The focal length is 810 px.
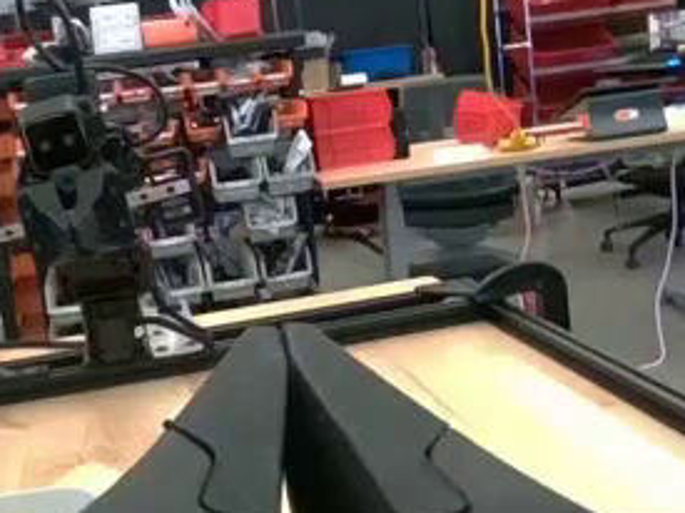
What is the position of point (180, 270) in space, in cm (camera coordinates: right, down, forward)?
(-53.0, 4.4, 256.4)

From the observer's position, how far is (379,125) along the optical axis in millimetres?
2864

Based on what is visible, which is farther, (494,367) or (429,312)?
(429,312)

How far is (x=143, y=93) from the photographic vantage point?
2432 mm

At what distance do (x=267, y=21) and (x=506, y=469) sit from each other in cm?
289.8

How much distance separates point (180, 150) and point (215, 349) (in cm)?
177.7

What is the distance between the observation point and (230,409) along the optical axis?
0.077 metres

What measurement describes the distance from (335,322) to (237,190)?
172.1 cm

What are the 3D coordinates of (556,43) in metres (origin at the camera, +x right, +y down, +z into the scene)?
(1.338, -1.377, 5.441)

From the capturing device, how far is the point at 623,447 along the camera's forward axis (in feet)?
1.853

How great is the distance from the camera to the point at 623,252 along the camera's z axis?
171.59 inches

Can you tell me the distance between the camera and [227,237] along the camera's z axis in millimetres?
2588

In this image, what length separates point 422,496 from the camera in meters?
0.064

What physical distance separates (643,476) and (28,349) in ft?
1.875

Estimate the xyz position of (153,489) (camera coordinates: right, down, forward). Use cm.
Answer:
(-1.5, 1.8, 6.2)

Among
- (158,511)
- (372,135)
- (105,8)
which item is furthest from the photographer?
(372,135)

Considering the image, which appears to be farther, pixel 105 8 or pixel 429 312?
pixel 105 8

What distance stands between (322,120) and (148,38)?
25.15 inches

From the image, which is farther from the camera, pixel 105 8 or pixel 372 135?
pixel 372 135

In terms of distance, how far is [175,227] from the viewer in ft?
8.303

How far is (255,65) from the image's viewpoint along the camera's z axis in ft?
8.252

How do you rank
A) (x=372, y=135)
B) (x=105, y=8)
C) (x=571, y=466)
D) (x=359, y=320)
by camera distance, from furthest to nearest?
(x=372, y=135) > (x=105, y=8) > (x=359, y=320) > (x=571, y=466)

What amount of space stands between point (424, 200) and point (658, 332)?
3.294ft
